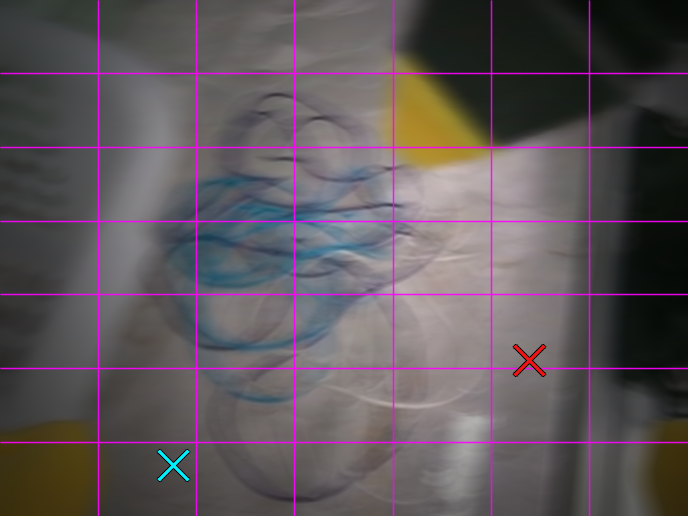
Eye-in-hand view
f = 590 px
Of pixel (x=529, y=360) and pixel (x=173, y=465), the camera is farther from pixel (x=529, y=360).
